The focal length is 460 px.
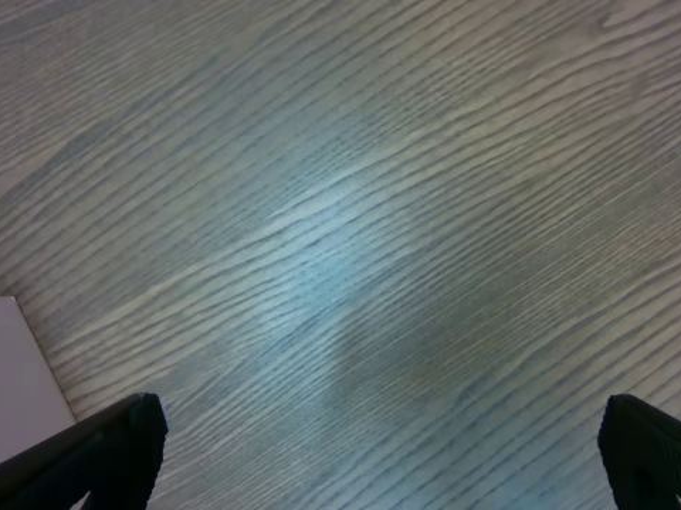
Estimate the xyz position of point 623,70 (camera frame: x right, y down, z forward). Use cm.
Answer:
(20.2, -13.2, 31.0)

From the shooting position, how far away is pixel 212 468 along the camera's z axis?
1.017 feet

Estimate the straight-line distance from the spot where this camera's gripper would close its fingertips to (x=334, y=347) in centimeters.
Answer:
21.8

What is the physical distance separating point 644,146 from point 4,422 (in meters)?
0.435

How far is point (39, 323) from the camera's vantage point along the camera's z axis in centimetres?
32.6

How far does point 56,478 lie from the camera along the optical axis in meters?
0.070

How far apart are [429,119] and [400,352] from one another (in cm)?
16.2

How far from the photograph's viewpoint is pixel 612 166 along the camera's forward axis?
30.6cm

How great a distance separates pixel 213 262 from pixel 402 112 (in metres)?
0.167

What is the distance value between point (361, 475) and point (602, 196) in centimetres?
25.1

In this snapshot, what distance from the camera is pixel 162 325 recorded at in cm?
32.0

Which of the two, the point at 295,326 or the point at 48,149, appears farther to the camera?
the point at 48,149

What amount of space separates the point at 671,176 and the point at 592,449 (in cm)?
19.6

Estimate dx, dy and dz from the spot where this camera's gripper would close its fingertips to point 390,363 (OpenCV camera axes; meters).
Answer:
(0.027, 0.038, 0.212)

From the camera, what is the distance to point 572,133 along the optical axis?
1.015ft

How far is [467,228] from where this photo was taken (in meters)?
0.310

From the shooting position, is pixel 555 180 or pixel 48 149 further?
pixel 48 149

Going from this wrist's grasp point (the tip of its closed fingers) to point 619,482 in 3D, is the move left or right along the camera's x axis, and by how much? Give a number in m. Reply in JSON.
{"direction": "right", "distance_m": 0.046}

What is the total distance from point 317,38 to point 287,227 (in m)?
0.137

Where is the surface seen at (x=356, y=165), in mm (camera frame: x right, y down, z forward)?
(12, -62, 318)

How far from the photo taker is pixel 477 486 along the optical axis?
0.974 feet

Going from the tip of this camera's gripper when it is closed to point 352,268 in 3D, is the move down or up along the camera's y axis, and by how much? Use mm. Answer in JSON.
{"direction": "up", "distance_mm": 25}

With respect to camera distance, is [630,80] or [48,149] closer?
[630,80]

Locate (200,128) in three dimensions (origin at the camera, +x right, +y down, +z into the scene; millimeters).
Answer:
(-97, -89, 328)

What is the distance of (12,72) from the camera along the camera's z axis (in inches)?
13.44
